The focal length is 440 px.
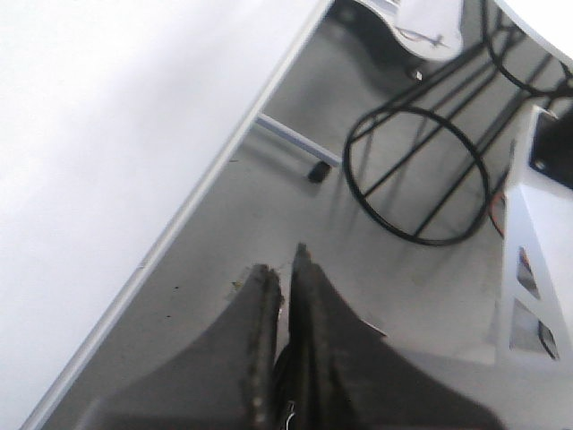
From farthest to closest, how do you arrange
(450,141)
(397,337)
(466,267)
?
(450,141) > (466,267) > (397,337)

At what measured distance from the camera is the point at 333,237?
122.0cm

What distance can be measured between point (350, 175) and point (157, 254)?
0.964 metres

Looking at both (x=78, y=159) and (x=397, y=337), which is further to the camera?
(x=397, y=337)

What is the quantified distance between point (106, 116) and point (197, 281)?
0.790 m

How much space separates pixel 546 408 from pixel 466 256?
856 millimetres

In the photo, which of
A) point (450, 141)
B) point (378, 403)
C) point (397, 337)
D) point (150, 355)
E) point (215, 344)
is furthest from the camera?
point (450, 141)

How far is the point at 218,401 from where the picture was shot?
5.8 cm

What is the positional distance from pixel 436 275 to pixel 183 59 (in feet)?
3.457

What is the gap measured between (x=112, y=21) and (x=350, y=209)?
101.7 cm

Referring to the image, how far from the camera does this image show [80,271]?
0.345m

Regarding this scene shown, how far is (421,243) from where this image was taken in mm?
1275

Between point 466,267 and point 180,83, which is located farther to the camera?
point 466,267

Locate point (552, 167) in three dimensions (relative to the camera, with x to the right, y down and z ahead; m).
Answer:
(0.266, -0.027, 0.443)

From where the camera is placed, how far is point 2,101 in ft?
0.878

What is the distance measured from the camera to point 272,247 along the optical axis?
1.161 meters

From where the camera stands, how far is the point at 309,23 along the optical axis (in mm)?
574

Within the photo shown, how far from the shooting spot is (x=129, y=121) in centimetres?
35.4

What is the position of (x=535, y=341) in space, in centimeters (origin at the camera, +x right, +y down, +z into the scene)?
(29.0, 17.1, 51.7)

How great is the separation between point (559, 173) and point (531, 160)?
28mm

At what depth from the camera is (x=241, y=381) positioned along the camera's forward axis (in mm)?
65

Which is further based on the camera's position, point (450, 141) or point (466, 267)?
point (450, 141)

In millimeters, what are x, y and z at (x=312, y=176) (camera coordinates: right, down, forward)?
(74, -56, 1273)
